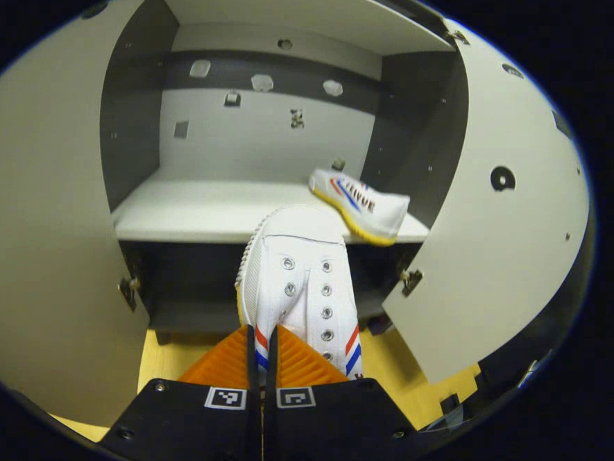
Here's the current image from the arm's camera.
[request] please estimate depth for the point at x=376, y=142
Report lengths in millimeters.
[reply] Seen from the camera, the point at x=376, y=142 lies at a depth of 289mm.
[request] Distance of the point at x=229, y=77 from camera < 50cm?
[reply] yes
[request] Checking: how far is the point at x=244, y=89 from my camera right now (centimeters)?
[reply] The point at x=244, y=89 lies at roughly 19.9cm from the camera.
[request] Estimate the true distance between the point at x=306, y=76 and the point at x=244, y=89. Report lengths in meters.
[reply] A straight line from the point at x=306, y=76 to the point at x=244, y=89 would be 0.077m long.
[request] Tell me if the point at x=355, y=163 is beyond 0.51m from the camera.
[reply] no
